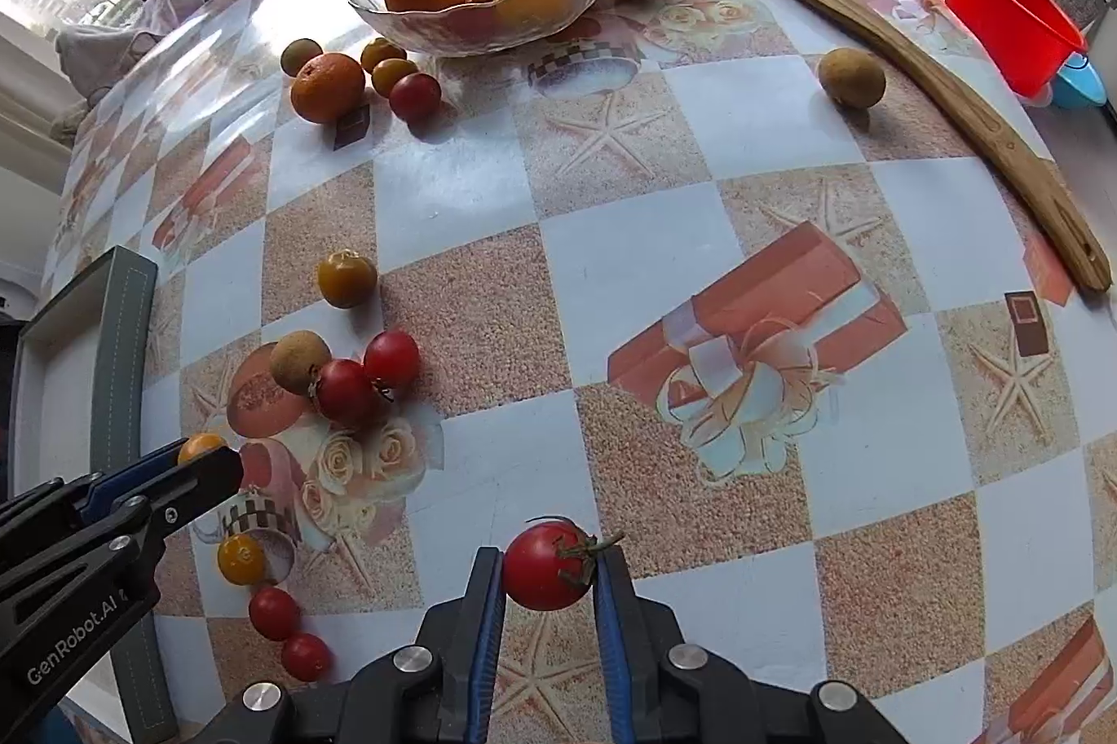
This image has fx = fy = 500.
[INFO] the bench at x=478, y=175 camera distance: 18 cm
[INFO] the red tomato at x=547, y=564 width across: 2 cm
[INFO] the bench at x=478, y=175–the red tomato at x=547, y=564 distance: 15 cm
